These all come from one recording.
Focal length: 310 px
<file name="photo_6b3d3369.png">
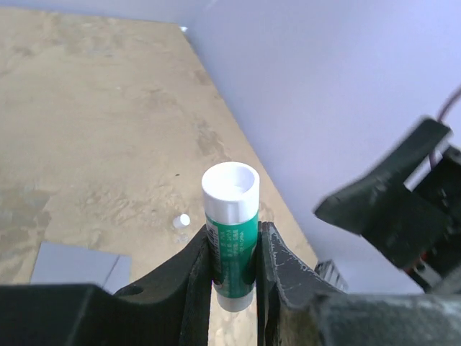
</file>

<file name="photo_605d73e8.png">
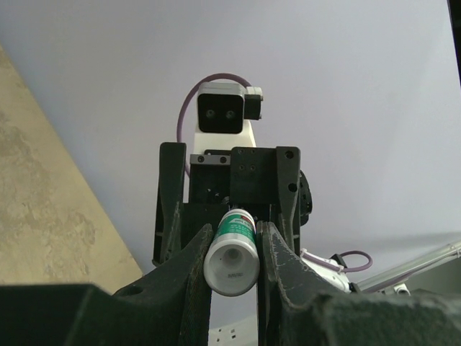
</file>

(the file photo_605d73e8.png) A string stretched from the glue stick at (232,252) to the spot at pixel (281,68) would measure 26.4 in.
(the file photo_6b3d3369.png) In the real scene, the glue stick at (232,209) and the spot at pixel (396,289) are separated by 33.4 in, point to point.
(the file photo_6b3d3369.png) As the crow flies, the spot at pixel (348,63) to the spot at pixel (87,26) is 20.2 in.
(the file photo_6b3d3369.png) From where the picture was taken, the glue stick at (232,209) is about 4.0 in away.
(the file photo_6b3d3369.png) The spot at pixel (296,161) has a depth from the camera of 30.9 in.
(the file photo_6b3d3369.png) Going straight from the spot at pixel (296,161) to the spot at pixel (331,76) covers 8.7 in.
